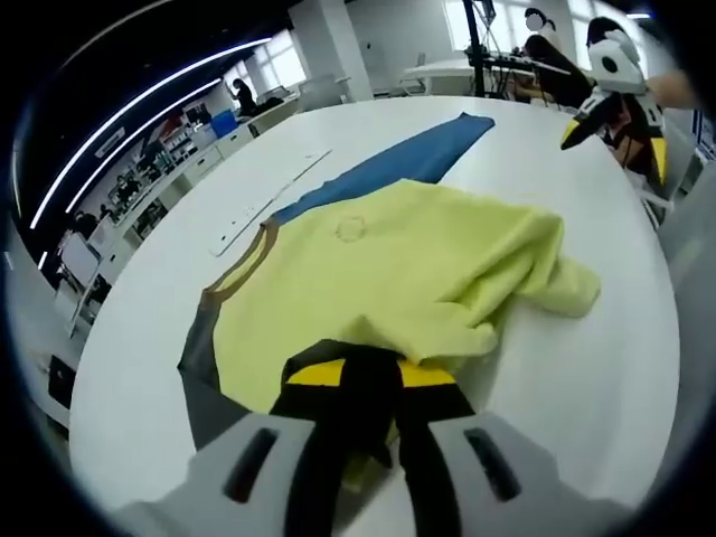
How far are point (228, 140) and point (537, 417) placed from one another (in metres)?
2.534

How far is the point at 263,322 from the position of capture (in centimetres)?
18.9

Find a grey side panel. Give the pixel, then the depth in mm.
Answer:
(203, 359), 178 mm

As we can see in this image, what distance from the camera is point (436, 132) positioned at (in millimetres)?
363

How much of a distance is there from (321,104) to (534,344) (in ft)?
9.693

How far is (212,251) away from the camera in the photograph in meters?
0.307

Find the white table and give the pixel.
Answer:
(147,369)

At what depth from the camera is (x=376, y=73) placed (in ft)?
12.179

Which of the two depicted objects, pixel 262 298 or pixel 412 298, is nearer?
pixel 412 298

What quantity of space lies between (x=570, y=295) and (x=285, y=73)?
6059mm

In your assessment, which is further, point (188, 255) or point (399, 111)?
point (399, 111)

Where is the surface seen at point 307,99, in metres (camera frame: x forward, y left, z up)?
(2.222, 0.722, 1.931)

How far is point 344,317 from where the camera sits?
0.569ft

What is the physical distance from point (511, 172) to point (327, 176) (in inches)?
10.70

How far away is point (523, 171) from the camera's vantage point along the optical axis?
0.247 m

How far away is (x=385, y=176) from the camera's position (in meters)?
0.293

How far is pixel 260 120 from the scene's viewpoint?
2044 mm

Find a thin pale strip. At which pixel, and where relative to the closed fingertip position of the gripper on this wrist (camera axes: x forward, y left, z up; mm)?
(248, 214), offset (220, 192, 130)

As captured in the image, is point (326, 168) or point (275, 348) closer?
point (275, 348)

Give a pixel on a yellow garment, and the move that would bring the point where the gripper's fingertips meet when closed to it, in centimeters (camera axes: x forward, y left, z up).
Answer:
(392, 269), offset (6.6, -2.2, 4.6)

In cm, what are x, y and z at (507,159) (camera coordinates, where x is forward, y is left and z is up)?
(27.2, -20.0, 14.9)
